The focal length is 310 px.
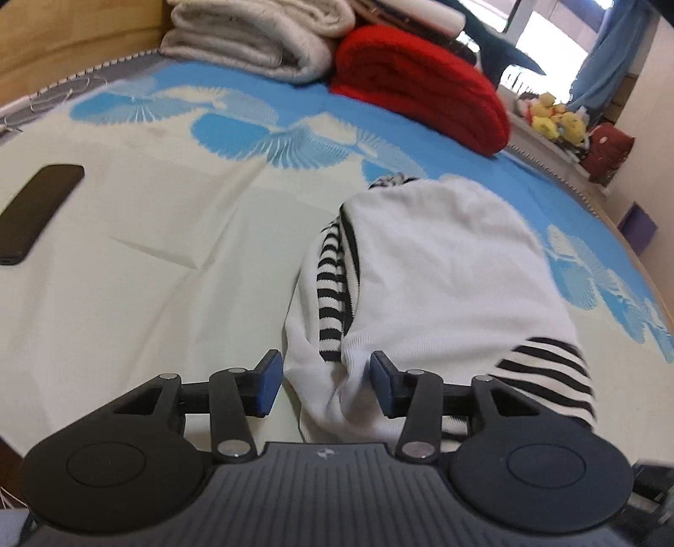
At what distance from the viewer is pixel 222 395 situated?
8.2 centimetres

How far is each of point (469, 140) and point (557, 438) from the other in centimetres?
98.1

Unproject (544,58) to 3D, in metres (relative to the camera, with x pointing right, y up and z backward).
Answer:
(1.606, 1.669, -1.419)

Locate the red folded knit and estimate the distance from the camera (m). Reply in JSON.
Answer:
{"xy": [416, 84], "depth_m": 0.719}

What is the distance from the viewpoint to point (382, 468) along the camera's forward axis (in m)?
0.055

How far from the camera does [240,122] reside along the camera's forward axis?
467 mm

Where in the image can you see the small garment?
(426, 269)

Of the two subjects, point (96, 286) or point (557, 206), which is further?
point (557, 206)

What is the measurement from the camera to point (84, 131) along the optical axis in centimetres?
33.8

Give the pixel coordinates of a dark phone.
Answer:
(38, 210)

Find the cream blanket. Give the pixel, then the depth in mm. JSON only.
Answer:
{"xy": [252, 38], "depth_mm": 660}

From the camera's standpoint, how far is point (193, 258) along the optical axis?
25.8 cm

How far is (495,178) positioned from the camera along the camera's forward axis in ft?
2.392

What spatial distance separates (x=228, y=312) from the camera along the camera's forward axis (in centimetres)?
23.4

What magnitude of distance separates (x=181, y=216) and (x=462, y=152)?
0.790m

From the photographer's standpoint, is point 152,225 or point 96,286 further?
point 152,225

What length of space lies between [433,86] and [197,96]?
0.614 m

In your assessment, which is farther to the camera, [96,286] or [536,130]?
[536,130]

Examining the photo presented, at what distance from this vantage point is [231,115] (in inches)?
18.96

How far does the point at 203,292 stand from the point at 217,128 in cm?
32.6

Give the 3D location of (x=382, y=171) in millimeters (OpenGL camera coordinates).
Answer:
(90, 186, -490)
